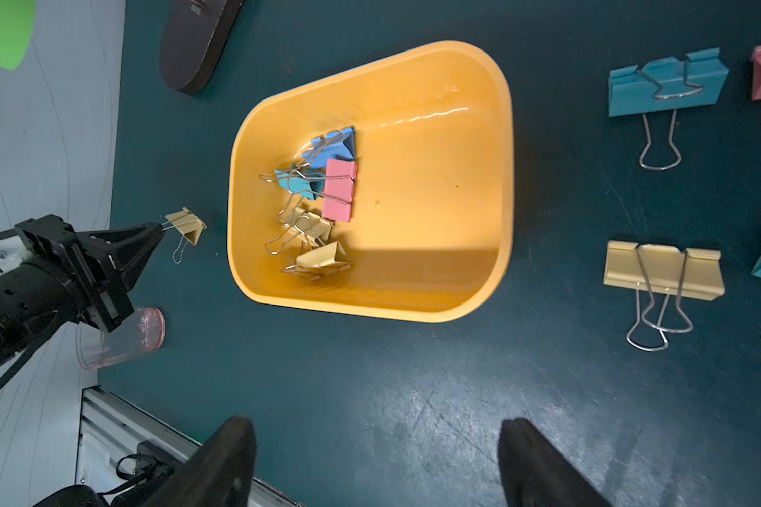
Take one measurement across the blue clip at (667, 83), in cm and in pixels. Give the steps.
Physical size ≈ 3.0 cm
Edge pixels: (663, 58), (671, 108)
Apparent size = √((671 − 663)² + (108 − 58)²) = 51 px
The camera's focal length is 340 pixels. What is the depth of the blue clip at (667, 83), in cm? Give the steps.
Depth = focal length × physical size / apparent size = 340 × 3.0 / 51 = 20.0 cm
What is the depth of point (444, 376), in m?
0.265
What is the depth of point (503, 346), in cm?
24.5
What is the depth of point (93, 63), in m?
0.572
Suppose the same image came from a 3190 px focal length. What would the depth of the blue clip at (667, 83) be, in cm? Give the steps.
Depth = focal length × physical size / apparent size = 3190 × 3.0 / 51 = 187.6 cm
